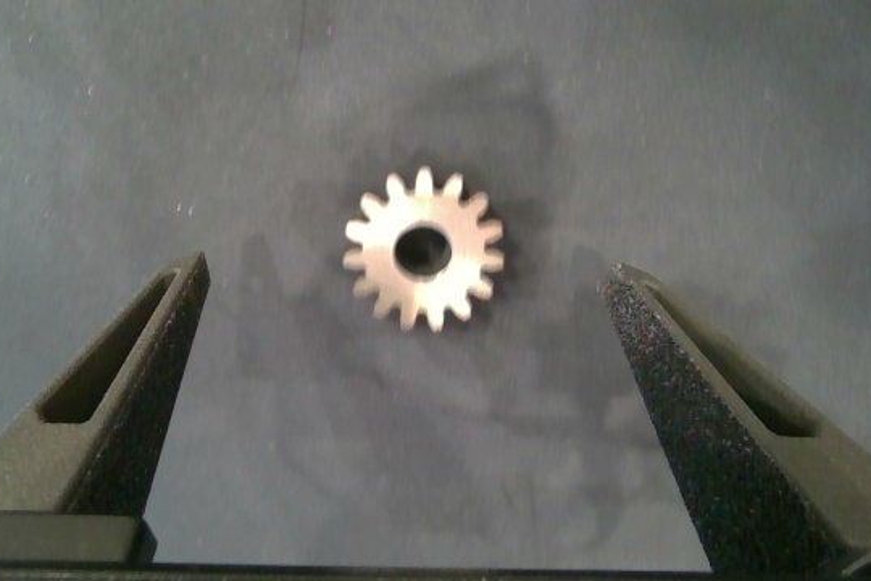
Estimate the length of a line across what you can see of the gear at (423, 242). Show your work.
True size ≈ 3.9 cm
Edges: (420, 312), (428, 167)
Size in the image = √((428 - 420)² + (312 - 167)²) = 145 px
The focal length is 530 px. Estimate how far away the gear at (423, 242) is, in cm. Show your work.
Distance from the camera = focal length · true size / size in the image = 530 · 3.9 / 145 = 14.3 cm
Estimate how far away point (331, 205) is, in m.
0.159
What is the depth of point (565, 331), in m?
0.165
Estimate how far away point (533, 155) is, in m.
0.151
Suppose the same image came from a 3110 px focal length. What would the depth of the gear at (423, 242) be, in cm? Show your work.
Distance from the camera = focal length · true size / size in the image = 3110 · 3.9 / 145 = 83.6 cm
